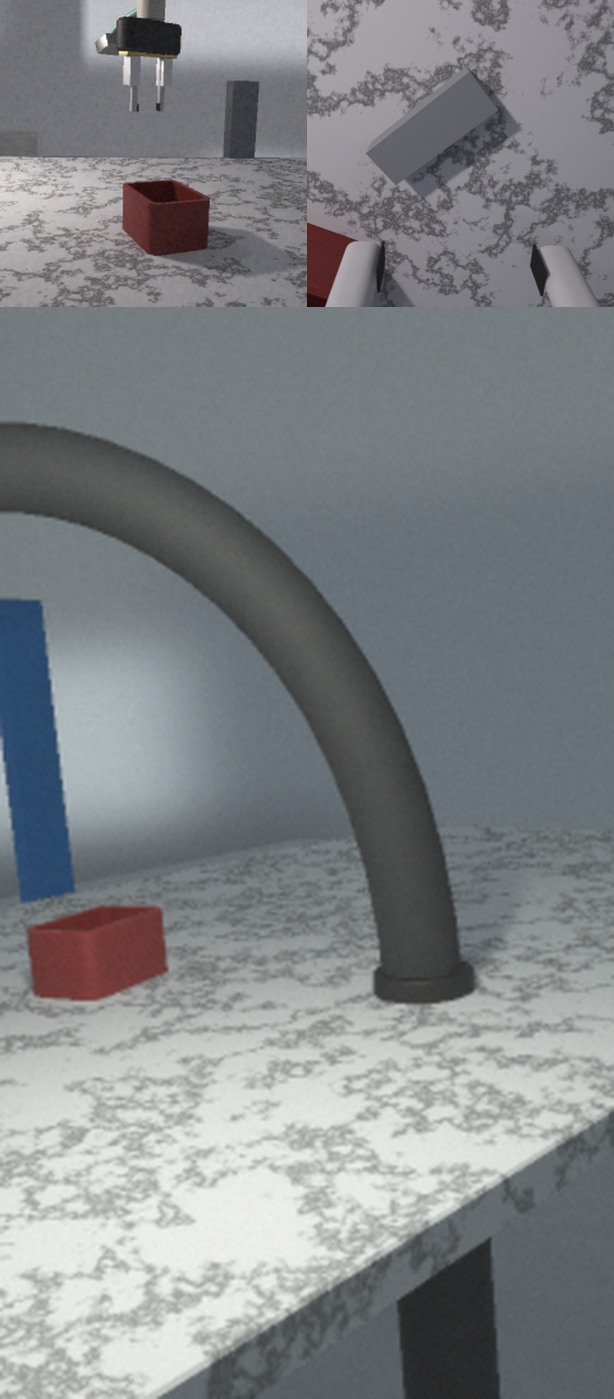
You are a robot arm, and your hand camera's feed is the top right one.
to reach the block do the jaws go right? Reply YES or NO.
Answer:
NO
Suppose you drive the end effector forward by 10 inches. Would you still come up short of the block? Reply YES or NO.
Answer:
NO
